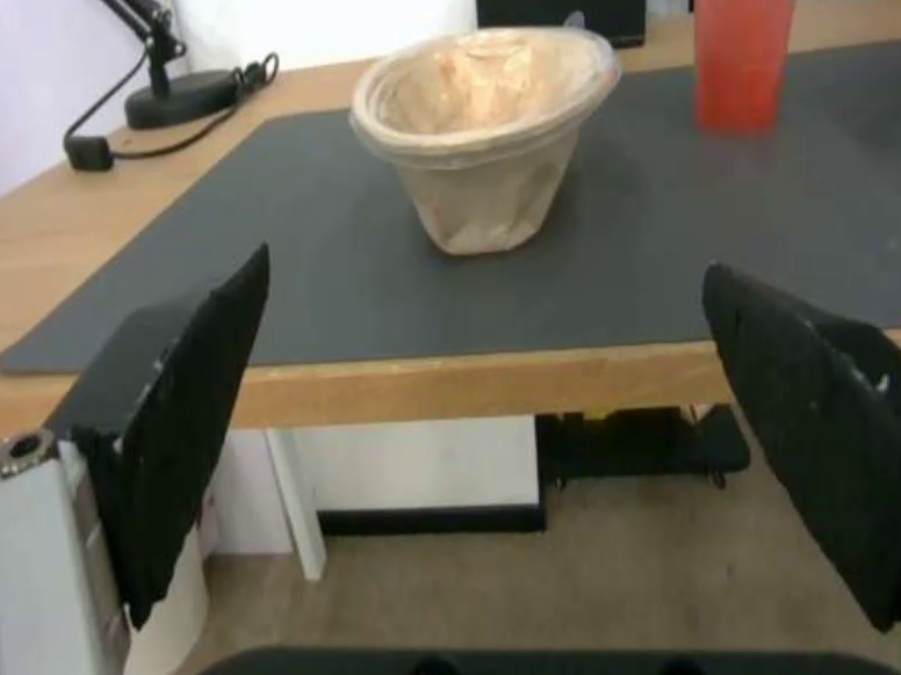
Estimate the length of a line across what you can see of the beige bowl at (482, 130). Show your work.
Real size ≈ 14.7 cm
Opposite edges: (403, 186), (608, 42)
Size in the image = √((608 - 403)² + (186 - 42)²) = 251 px
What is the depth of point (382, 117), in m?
0.33
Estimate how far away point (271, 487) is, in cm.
119.4
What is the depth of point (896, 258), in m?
0.26
